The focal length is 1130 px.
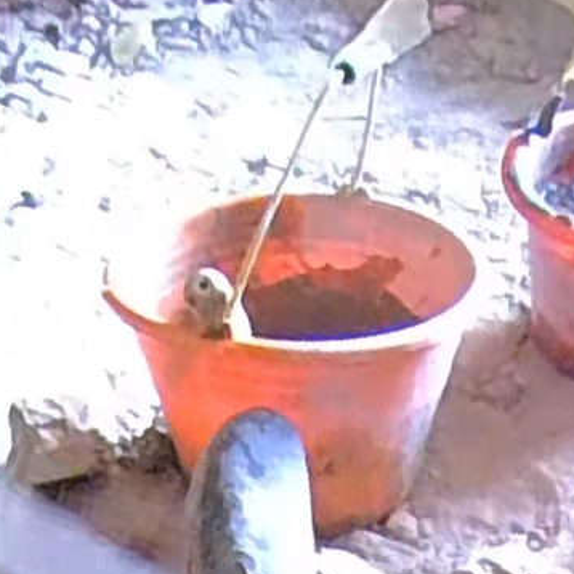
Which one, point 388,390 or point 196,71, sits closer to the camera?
point 388,390

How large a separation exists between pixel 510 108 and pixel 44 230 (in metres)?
0.654

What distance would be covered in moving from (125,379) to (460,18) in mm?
817

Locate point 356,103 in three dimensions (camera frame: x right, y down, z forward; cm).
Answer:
(9.8, -25.6, 160.2)

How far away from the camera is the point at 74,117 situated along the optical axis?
65.88 inches

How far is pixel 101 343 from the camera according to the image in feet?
4.004

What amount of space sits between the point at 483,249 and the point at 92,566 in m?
0.634

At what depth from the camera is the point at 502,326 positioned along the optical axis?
1183 millimetres

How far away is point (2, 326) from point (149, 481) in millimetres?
334

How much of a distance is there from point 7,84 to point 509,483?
3.958 ft

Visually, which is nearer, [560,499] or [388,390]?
[388,390]

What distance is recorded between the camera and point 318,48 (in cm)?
181.9

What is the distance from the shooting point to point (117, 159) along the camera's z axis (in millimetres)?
1569

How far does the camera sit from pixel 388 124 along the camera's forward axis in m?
1.578

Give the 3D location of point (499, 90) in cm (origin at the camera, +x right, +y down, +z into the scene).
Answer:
(29.6, -27.3, 159.2)

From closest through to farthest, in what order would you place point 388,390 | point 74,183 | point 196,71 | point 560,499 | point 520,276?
point 388,390, point 560,499, point 520,276, point 74,183, point 196,71

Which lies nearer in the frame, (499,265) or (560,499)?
(560,499)

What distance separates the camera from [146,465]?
3.418 ft

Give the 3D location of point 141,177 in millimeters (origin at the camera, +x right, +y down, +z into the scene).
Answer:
(-195, -147, 1533)

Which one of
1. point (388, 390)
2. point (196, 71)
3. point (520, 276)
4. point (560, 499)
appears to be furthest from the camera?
point (196, 71)

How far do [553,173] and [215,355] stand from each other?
1.530 ft

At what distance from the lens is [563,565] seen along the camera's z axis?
2.885 feet

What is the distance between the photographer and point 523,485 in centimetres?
97.6
